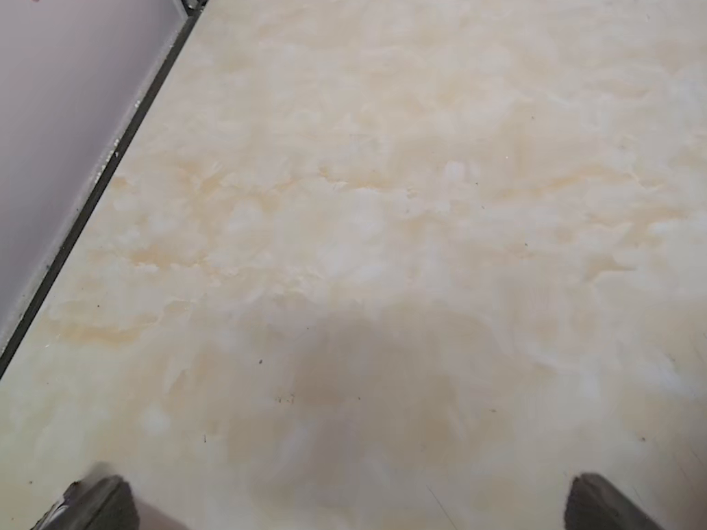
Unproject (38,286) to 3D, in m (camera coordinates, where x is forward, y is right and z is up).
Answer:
(0.322, -0.224, -0.014)

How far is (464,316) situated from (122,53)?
0.38 metres

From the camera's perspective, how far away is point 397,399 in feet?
0.73

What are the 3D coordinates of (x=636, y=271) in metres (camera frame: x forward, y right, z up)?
(0.235, 0.141, -0.003)

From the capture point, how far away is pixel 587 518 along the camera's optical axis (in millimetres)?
88

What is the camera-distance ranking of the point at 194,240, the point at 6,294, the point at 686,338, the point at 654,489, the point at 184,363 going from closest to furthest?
the point at 654,489, the point at 686,338, the point at 184,363, the point at 194,240, the point at 6,294

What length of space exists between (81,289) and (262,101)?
17.6cm

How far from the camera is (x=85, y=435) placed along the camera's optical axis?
23.5 centimetres

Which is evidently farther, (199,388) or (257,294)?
(257,294)

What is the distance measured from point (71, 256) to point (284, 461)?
19.5 cm

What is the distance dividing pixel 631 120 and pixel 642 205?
0.201ft

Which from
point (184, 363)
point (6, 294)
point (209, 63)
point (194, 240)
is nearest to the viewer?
point (184, 363)

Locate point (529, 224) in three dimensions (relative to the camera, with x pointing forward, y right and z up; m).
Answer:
(0.256, 0.097, 0.022)

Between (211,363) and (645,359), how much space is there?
210 mm

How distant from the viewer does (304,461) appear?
21.4cm

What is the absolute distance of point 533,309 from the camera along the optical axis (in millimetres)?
233

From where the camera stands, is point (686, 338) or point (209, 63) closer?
point (686, 338)

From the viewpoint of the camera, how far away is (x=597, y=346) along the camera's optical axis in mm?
220

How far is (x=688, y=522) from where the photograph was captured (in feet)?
0.60

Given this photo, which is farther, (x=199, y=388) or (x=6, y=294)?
(x=6, y=294)

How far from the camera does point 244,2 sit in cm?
41.8

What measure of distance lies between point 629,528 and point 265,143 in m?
0.29

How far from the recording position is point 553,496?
0.19 metres
